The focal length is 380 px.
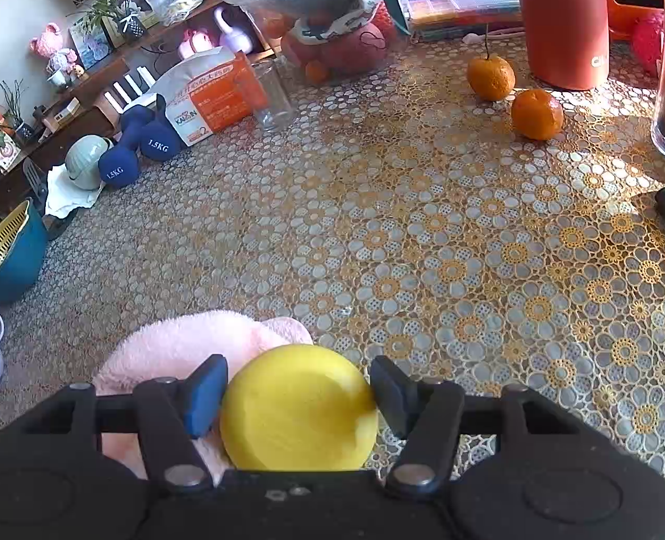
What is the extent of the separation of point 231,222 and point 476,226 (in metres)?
0.234

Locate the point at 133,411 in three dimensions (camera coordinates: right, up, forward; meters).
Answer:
(-0.046, -0.033, 0.078)

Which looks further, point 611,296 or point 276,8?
point 276,8

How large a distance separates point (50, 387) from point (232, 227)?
0.284 m

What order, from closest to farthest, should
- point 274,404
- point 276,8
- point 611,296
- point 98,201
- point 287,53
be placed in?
point 274,404 < point 611,296 < point 276,8 < point 287,53 < point 98,201

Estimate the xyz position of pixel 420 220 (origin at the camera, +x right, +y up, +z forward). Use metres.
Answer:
(0.070, 0.040, 0.305)

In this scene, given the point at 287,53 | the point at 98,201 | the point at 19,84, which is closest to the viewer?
the point at 287,53

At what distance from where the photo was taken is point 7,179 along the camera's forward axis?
168.8 cm

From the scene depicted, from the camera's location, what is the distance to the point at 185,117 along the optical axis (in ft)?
1.526

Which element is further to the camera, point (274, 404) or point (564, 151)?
point (564, 151)

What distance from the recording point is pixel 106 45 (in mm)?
1526

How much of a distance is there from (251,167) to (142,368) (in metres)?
0.319

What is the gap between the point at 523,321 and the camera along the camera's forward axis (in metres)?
0.231

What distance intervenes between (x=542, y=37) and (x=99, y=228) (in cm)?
60.9

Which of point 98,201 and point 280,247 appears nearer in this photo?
point 280,247

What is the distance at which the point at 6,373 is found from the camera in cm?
38.6

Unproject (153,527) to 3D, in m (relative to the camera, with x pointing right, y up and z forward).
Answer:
(-0.024, -0.036, 0.042)

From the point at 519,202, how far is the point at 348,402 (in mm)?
235

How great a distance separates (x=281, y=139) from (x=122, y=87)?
1.726 metres

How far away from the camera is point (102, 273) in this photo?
41.7 centimetres

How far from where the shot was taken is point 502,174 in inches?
11.89

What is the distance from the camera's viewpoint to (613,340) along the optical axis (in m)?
0.200

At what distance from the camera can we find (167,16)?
1.264 metres
